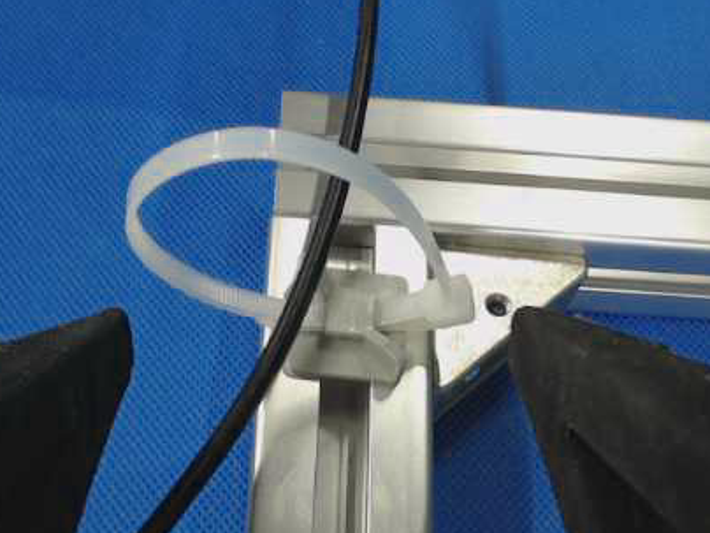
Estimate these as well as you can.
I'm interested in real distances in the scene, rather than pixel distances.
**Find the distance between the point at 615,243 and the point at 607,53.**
Approximately 0.08 m.

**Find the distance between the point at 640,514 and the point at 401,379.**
Approximately 0.07 m.

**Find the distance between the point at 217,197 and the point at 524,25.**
Approximately 0.09 m.

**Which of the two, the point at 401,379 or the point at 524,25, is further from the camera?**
The farther one is the point at 524,25.

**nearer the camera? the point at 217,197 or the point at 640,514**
The point at 640,514 is closer.

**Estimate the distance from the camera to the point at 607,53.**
Somewhere near 0.27 m.

